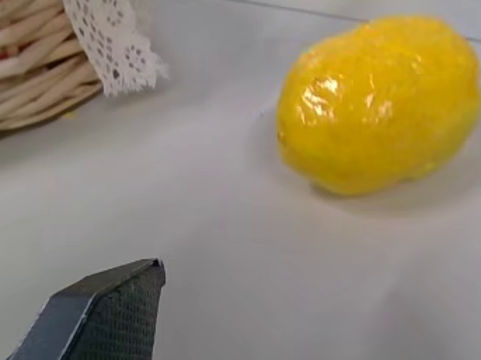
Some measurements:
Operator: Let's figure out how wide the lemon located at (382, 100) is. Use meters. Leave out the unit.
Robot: 0.069
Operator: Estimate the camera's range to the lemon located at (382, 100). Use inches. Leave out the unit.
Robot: 6.5
